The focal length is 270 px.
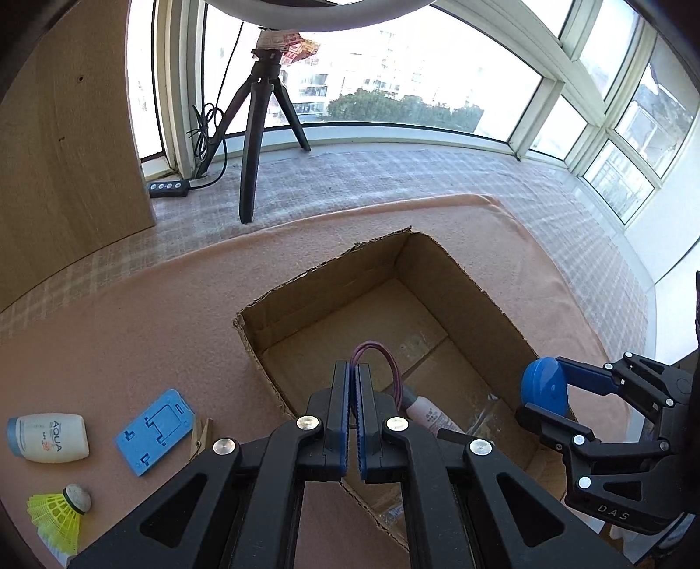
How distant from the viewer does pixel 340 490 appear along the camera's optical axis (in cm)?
15.8

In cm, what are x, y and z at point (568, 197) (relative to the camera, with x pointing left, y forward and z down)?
(-73.4, 64.5, -34.1)

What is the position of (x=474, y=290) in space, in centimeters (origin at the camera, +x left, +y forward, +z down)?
(-10.0, 20.4, -0.7)

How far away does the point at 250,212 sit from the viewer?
27.1 cm

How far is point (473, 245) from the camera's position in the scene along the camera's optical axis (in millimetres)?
331

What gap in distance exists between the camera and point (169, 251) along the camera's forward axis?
23.5 centimetres

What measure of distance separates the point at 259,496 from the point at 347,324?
181 millimetres

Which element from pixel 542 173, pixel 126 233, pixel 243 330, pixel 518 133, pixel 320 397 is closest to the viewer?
pixel 320 397

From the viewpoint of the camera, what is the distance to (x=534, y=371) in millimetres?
137

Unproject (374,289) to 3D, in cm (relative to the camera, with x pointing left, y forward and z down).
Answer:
(-2.1, 25.0, -0.8)

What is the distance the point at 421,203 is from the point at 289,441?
13.80 inches

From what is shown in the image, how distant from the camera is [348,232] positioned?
0.952ft

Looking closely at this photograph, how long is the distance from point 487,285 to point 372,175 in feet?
0.75

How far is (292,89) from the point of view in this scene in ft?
1.07

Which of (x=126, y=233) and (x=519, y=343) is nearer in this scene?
(x=519, y=343)

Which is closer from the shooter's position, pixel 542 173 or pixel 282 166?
pixel 282 166

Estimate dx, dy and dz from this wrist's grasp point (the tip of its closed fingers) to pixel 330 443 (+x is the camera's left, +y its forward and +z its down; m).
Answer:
(0.006, -0.058, 0.008)

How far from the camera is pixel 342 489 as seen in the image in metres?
0.16

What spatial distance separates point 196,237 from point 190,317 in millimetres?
99

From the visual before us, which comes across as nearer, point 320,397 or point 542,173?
point 320,397

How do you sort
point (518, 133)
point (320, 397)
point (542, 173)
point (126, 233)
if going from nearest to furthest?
point (320, 397) < point (126, 233) < point (518, 133) < point (542, 173)

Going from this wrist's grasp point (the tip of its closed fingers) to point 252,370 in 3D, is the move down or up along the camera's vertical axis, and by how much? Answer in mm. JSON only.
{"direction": "down", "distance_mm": 21}

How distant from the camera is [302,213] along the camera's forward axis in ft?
0.97

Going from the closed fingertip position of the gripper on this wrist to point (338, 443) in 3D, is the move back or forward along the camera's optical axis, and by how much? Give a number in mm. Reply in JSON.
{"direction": "back", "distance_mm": 59}

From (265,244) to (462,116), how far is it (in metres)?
0.59

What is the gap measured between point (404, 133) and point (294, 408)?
20.72 inches

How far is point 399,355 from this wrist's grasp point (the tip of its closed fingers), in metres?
0.10
